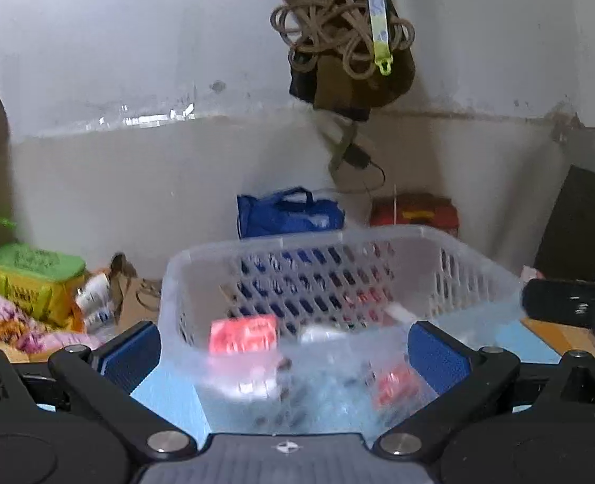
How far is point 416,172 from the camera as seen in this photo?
1080mm

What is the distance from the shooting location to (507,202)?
1.157 metres

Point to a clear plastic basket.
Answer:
(337, 278)

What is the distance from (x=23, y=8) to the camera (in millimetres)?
739

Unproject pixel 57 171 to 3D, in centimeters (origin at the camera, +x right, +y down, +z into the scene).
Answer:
(-65.0, -19.0, 91.3)

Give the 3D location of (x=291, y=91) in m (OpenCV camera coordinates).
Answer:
(-0.012, -0.317, 0.790)

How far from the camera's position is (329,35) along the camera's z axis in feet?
2.352

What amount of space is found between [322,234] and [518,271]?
1156 mm

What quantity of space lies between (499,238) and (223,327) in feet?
3.811

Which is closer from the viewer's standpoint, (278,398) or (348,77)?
(278,398)

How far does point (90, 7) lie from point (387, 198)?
3.212 feet

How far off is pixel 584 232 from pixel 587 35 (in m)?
0.680

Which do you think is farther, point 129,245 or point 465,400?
point 129,245

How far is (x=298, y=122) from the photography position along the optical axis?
3.238ft

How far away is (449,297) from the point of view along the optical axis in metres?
0.382

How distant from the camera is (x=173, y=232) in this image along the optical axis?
3.370 feet

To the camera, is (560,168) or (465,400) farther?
(560,168)

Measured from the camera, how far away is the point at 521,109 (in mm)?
1060
